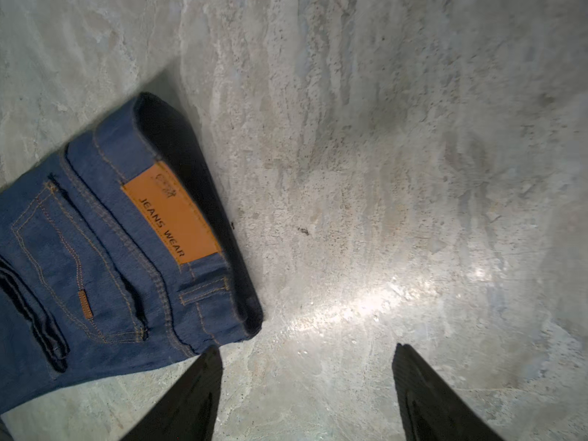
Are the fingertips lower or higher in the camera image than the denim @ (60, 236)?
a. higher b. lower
b
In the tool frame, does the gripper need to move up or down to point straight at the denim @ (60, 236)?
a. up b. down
b
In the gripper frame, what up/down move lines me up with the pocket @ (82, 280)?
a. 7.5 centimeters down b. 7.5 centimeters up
a
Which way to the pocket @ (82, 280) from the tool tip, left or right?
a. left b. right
a
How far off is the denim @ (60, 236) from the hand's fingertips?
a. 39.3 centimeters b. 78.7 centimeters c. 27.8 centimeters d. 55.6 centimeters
c
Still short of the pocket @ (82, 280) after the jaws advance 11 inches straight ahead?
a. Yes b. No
b
